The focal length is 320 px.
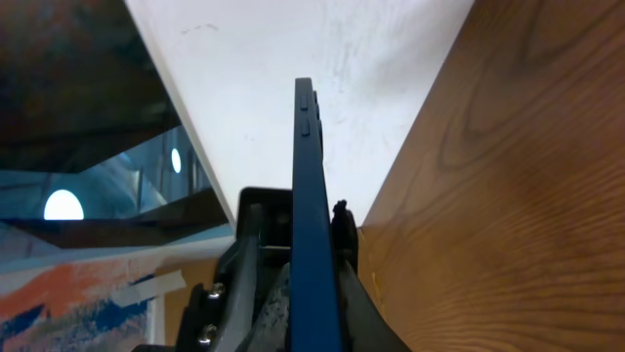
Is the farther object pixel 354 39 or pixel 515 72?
pixel 354 39

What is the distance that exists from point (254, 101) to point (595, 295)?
40.6 centimetres

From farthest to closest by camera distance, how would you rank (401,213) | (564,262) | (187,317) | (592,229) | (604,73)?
(401,213)
(564,262)
(592,229)
(604,73)
(187,317)

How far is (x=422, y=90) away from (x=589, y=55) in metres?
0.229

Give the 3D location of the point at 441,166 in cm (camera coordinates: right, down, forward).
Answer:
(19.6, -1.1, 46.9)

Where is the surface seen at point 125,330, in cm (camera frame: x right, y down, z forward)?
(-48.2, 40.7, 82.2)

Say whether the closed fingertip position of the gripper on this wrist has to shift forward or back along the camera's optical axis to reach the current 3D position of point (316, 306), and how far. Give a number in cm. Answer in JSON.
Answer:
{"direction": "back", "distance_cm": 2.8}

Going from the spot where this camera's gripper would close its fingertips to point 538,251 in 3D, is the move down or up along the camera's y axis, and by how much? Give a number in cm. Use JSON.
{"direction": "down", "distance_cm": 4.3}

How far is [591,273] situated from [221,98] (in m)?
0.423

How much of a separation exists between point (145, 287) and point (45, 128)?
0.526 m

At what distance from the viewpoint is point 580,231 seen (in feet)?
0.883

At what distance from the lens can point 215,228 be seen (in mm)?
944

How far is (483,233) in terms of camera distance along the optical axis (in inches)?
15.61

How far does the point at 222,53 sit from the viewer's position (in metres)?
0.353

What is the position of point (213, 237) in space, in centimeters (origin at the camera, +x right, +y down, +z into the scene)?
(-28.9, 18.8, 95.2)

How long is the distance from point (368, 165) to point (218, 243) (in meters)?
0.555

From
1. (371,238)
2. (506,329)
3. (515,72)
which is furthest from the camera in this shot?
(371,238)

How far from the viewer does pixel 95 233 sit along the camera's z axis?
83.4cm

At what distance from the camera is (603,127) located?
24.0 cm

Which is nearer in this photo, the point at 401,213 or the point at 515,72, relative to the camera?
the point at 515,72

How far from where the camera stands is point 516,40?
306 mm

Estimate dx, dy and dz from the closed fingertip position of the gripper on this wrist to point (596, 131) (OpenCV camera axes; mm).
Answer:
(224, -68, 150)

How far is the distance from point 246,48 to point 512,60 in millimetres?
277

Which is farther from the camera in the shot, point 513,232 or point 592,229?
point 513,232

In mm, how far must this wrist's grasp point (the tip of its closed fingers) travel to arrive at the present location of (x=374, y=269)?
835

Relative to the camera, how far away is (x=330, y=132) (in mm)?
511

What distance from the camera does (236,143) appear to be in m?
0.498
